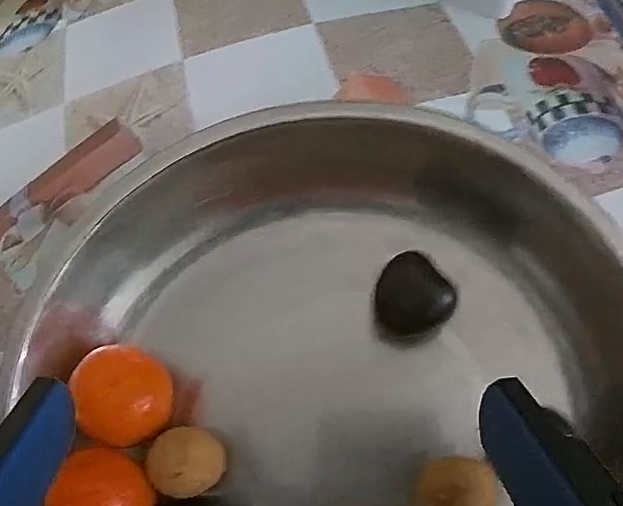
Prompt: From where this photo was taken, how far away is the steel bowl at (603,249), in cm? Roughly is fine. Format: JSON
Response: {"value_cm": 16}

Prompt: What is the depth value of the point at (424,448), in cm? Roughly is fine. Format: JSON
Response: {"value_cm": 17}

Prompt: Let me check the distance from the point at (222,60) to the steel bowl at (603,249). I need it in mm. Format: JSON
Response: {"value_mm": 187}

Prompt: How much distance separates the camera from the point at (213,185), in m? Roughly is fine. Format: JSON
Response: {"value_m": 0.19}

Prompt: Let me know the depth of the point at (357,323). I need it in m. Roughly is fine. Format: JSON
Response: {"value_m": 0.19}

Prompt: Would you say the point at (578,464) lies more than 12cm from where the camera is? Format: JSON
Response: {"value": false}

